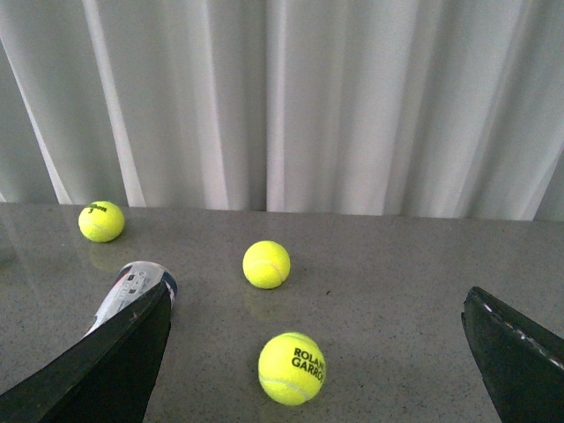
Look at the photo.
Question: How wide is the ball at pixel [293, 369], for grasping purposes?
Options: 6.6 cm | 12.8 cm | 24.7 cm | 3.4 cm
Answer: 6.6 cm

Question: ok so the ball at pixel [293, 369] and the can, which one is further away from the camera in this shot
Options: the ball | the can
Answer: the can

